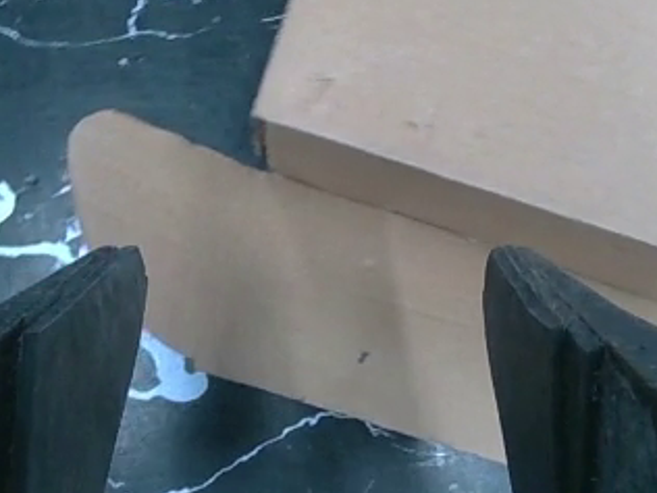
How far does the spot at pixel 173,344 lie from the point of view of this shot?
Answer:
Approximately 233 mm.
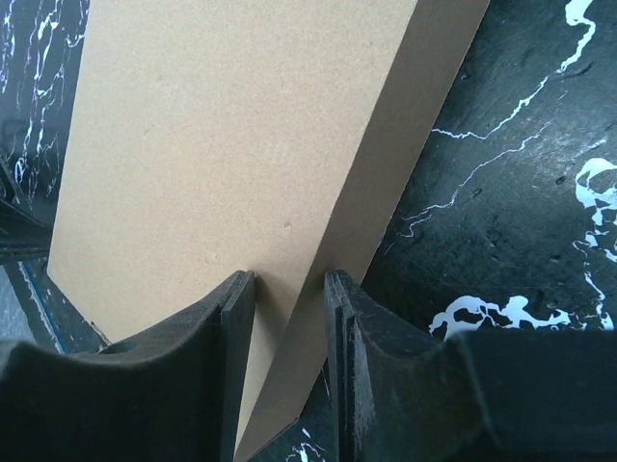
How far does the spot at pixel 0,90 lie from the point of view of this shot?
Answer:
Approximately 495 mm.
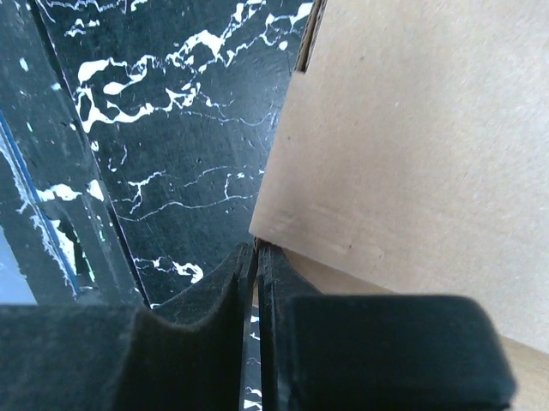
How far does the spot at pixel 417,293 lie from the point of view of this shot?
Answer:
Approximately 118 mm.
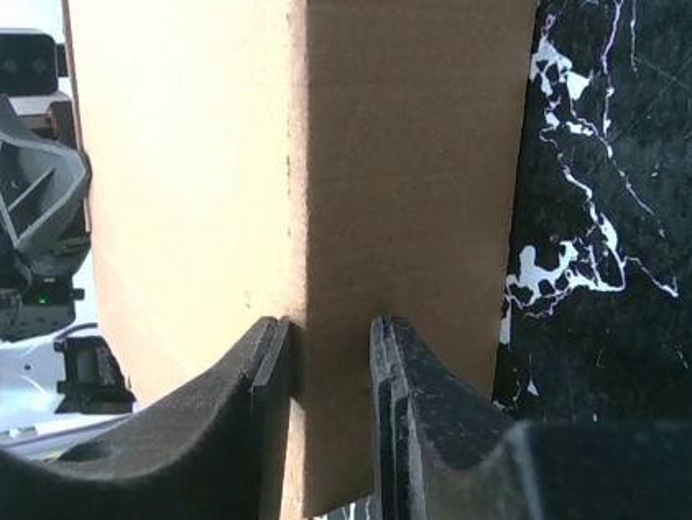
How far does the spot at pixel 199,50 lie from the point of view of this shot?
Answer:
Approximately 184 mm.
